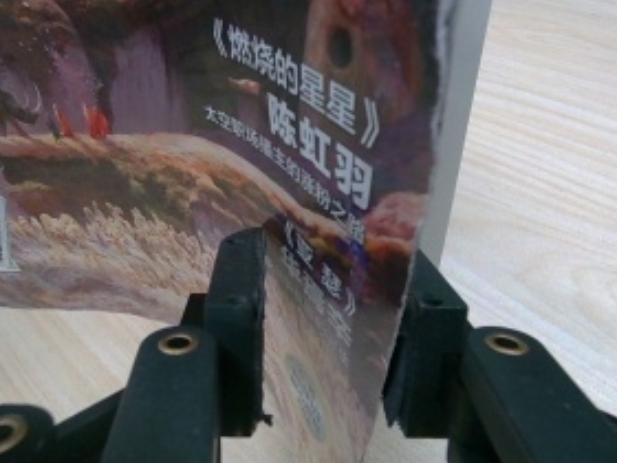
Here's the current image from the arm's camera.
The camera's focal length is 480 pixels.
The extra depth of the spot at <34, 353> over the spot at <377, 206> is 11.5 centimetres.
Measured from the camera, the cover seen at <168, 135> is 11.3 centimetres away.
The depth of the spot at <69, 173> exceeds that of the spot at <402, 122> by 8.2 centimetres.
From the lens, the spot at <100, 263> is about 17.2 centimetres away.
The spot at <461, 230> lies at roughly 21.5 centimetres from the camera.
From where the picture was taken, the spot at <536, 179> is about 23.5 centimetres away.
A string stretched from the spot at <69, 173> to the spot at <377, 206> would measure 11.1 centimetres.
